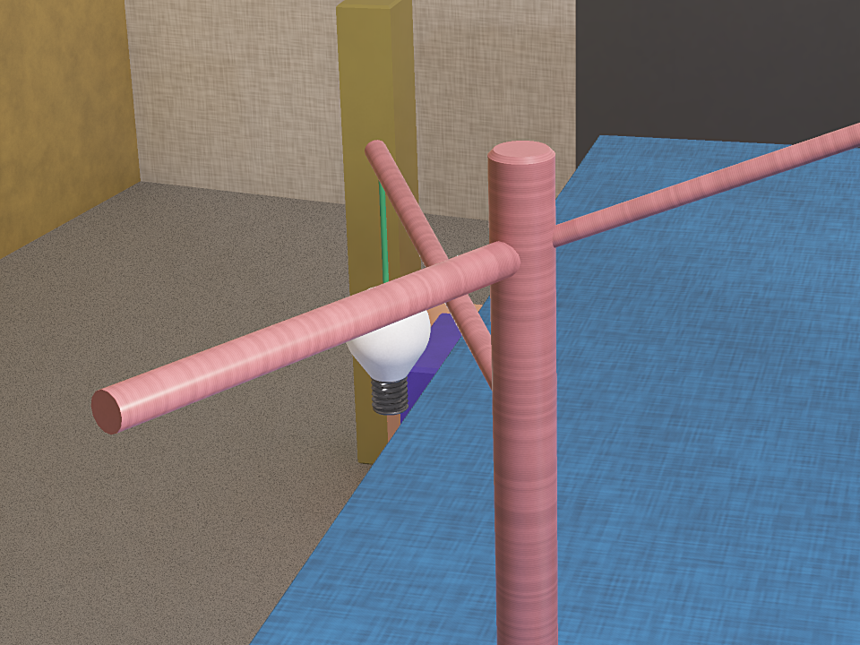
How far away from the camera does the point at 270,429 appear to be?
3.185 meters

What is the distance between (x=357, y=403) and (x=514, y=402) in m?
2.329

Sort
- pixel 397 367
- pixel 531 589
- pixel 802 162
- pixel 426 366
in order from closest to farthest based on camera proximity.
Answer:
pixel 802 162
pixel 531 589
pixel 397 367
pixel 426 366

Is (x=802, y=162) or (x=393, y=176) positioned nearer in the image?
(x=802, y=162)

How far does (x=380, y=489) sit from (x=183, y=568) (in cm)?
155.7

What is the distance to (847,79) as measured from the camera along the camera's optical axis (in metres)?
2.802

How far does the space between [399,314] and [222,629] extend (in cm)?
203.6

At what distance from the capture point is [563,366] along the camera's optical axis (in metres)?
1.433

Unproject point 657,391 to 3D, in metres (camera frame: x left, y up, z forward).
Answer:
(-0.164, -0.050, 1.386)

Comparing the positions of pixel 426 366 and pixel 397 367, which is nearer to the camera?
pixel 397 367

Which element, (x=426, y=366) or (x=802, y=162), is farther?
(x=426, y=366)

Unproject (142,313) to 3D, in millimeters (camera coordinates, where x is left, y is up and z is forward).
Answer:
(549, 18, 3689)

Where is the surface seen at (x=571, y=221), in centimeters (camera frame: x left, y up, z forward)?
(-5.0, 3.5, 67.2)

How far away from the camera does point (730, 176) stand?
65.3 cm

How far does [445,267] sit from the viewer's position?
646mm

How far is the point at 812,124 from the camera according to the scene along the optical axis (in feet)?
9.320

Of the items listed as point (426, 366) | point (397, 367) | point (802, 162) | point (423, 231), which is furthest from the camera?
point (426, 366)

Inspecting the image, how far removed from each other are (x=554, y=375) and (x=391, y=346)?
0.166 m

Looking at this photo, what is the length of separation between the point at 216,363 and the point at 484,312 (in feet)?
3.201

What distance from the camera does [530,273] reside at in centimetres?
67.2

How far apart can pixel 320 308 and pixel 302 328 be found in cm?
1.4

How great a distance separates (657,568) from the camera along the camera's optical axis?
3.772ft

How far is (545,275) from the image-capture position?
0.675m
